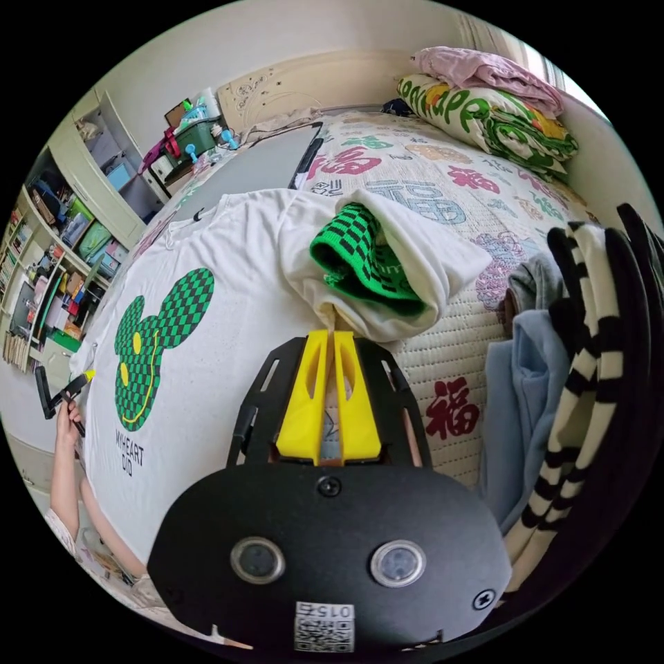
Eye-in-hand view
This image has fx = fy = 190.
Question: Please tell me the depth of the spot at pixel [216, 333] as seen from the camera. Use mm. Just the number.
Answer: 394

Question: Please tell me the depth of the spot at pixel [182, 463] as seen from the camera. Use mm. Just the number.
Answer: 299

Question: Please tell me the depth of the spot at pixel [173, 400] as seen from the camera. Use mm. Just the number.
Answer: 356

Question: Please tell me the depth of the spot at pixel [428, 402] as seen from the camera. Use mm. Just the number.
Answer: 266

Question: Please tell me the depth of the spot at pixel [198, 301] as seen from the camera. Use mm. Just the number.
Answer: 449

